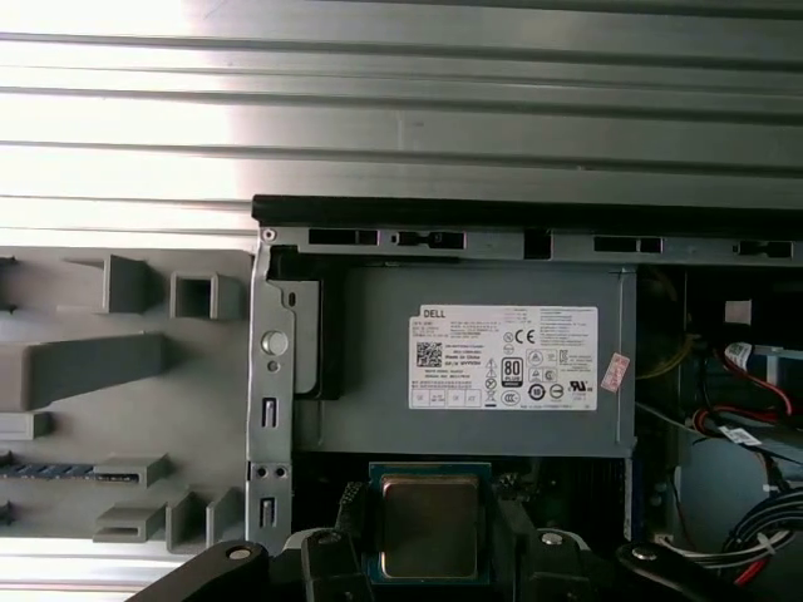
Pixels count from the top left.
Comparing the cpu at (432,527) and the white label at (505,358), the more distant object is the white label.
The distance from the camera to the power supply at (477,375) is 204 mm.
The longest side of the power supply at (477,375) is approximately 113 mm.
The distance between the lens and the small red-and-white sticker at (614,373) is 205 mm.
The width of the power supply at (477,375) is 78 mm.
